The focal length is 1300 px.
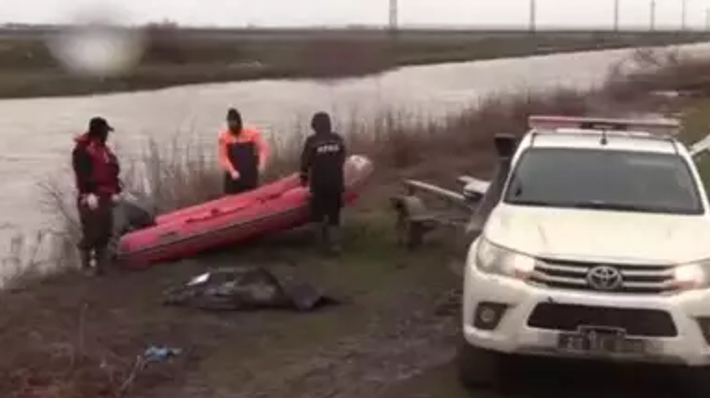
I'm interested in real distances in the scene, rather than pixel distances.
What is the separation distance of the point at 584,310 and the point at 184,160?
15.3 m

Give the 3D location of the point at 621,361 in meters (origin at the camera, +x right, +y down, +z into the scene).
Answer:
(1.55, 0.95, 7.59)

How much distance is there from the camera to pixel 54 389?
8571mm

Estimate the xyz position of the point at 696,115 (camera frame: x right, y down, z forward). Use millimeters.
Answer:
(10258, -2506, 38993)

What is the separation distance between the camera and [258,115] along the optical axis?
43.7 metres

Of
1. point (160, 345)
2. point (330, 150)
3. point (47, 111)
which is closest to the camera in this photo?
point (160, 345)

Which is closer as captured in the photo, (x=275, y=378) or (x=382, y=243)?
(x=275, y=378)

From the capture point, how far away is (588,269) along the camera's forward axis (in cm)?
760

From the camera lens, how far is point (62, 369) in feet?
30.3

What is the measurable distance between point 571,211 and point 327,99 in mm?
44640

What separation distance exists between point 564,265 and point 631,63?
64213 mm

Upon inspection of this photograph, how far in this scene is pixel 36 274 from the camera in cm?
1437

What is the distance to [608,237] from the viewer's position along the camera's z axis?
25.9 ft

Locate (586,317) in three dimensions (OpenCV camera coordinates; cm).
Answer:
(134, 68, 752)

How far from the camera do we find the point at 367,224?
16171 mm

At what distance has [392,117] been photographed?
91.4 feet

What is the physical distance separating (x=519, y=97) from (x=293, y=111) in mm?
11484

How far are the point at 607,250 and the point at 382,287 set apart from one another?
4.96 metres

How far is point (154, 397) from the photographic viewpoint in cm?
860

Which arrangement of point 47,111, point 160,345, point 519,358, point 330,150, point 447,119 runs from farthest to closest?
point 47,111, point 447,119, point 330,150, point 160,345, point 519,358

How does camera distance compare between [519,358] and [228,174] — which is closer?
[519,358]

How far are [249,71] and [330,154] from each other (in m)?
62.5

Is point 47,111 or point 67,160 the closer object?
point 67,160
